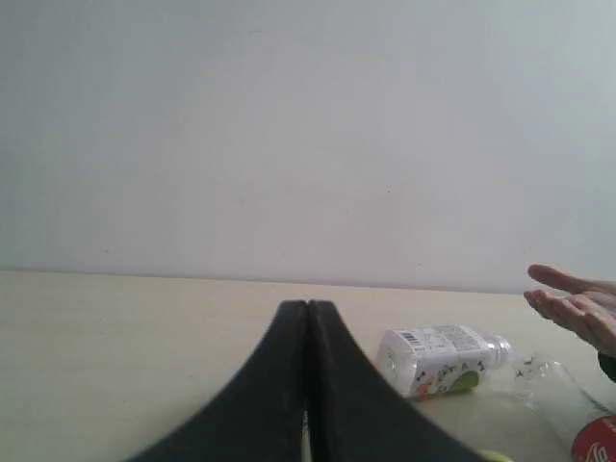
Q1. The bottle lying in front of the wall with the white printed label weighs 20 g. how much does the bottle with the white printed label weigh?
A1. It weighs 20 g.

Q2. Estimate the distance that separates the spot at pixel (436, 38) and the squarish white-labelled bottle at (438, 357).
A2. 429 mm

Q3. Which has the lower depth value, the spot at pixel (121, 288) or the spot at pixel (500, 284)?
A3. The spot at pixel (121, 288)

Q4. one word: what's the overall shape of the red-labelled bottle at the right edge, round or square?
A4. round

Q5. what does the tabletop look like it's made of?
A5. light wood

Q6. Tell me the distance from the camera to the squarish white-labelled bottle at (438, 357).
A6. 509 mm

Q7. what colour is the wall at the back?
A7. plain white

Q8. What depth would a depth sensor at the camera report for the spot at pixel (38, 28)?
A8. 546 mm

